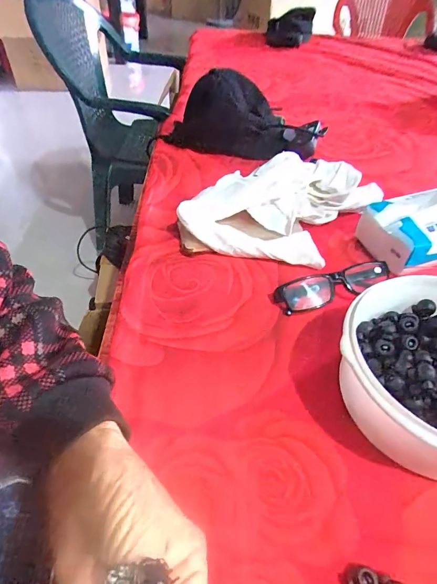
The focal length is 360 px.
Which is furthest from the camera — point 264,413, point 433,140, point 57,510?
point 433,140

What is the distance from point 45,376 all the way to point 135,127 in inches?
42.75

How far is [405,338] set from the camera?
0.322m

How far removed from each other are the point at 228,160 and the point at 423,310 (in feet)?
1.450

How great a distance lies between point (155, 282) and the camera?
1.356ft

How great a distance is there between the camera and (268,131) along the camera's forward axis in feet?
2.085

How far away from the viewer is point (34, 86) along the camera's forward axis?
6.836ft

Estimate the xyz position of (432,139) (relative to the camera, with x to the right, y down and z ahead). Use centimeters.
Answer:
(44.6, -31.8, 75.0)

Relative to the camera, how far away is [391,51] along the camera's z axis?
1.350 m

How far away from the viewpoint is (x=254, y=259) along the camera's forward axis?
45.1 cm

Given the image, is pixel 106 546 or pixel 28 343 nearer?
pixel 106 546

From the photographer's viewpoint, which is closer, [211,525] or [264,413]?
[211,525]

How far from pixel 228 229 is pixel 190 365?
7.79 inches

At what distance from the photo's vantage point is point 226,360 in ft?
1.142

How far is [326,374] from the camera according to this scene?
13.53 inches

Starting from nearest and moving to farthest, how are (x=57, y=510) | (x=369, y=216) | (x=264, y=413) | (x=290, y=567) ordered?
(x=57, y=510) → (x=290, y=567) → (x=264, y=413) → (x=369, y=216)

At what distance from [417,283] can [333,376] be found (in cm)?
11.6

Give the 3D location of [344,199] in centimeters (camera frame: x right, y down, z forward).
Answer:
(17.1, -12.5, 48.9)

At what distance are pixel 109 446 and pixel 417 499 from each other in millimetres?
225

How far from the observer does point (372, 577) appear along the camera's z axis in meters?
0.227

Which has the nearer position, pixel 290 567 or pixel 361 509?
pixel 290 567

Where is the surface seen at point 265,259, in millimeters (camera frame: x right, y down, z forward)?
(59, -40, 449)

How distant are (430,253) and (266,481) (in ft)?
1.038
